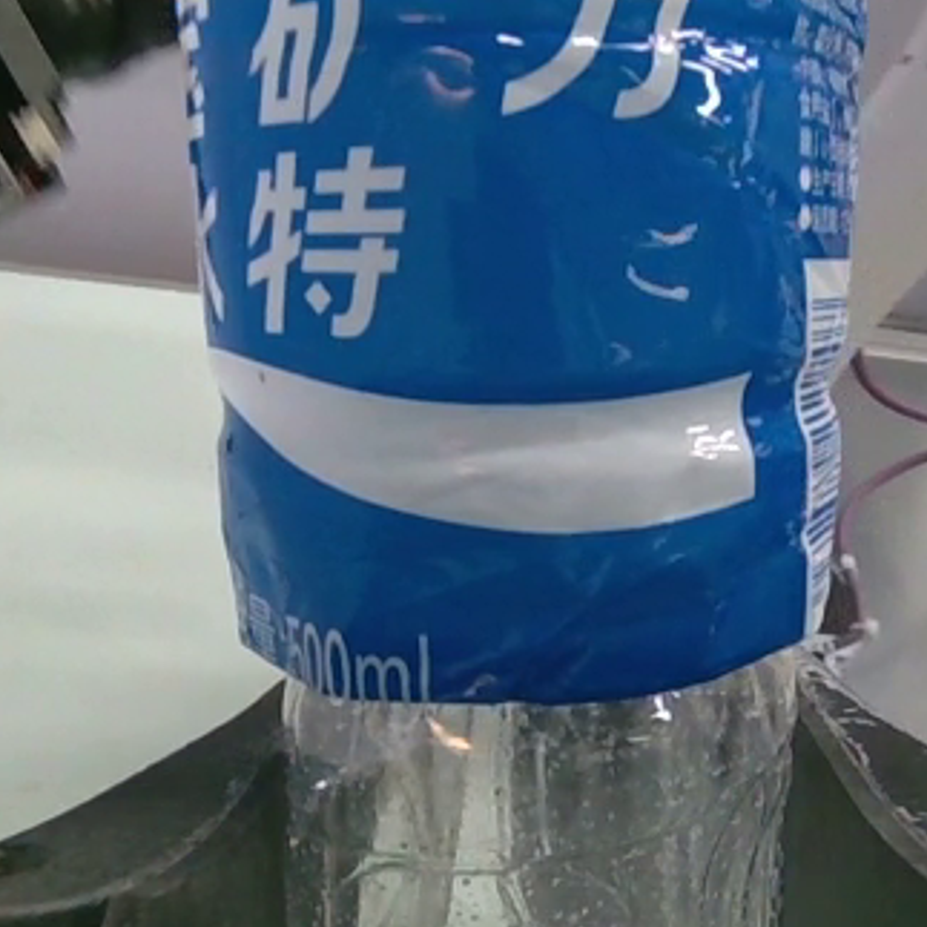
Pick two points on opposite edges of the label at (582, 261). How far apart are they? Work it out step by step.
True size ~ 5.1 cm
Edge pixels: (202, 261), (848, 261)
Size in the image = 848 - 202 = 646 px
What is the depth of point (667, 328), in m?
0.080
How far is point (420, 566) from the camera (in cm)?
8.1
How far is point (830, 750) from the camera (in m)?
0.100
